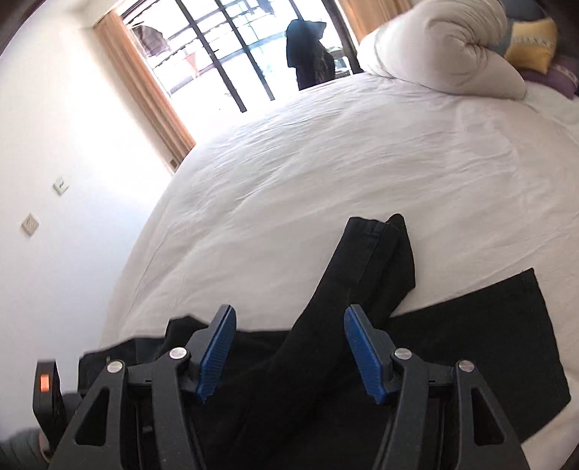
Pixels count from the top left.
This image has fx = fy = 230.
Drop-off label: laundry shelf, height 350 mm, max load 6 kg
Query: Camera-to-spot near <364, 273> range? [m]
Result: 0.236m
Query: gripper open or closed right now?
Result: Open, with the fingers apart.
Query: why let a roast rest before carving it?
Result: Resting helps the meat hold on to its juices when it's cut.
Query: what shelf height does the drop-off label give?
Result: The label gives a shelf height of 350 mm.
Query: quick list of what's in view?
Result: A white-covered bed, dark clothing laid on it, rolled pale bedding, cushions, a window with a curtain, a hanging dark garment and the gripper.
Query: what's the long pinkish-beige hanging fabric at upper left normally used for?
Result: It's a curtain, normally used to block light and give privacy.
